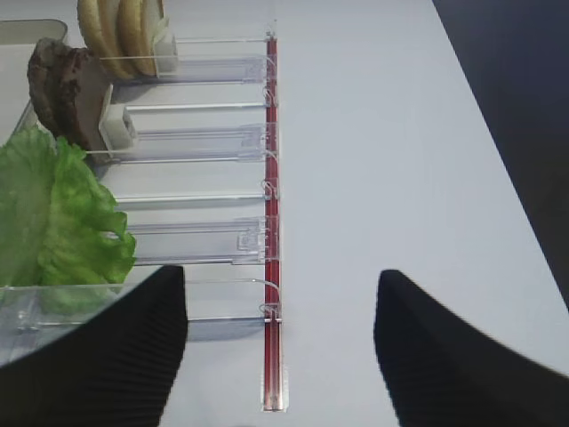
<question>Which is nearest the camera out of the spot at pixel (444, 347) and the spot at pixel (31, 160)?</question>
<answer>the spot at pixel (444, 347)</answer>
<question>Report the point-to-point distance between the spot at pixel (94, 371) and the spot at pixel (339, 130).</question>
<answer>352 millimeters</answer>
<question>How much is the distance from the spot at pixel (90, 76) to the spot at pixel (31, 160)?</question>
<answer>96 millimeters</answer>
<question>what depth is the spot at pixel (94, 371) at</question>
<answer>67 millimeters</answer>
<question>From the camera's viewpoint, is the spot at pixel (339, 130) closer in than the spot at pixel (99, 263)? (yes/no)</question>
<answer>no</answer>
<question>Depth to the spot at pixel (90, 76), please.</question>
<answer>334 millimeters</answer>
<question>Camera distance of the spot at pixel (300, 17)?</question>
<answer>515 millimeters</answer>
<question>Tell me the distance between the spot at pixel (300, 17) and the spot at pixel (444, 347).</question>
<answer>499 millimeters</answer>
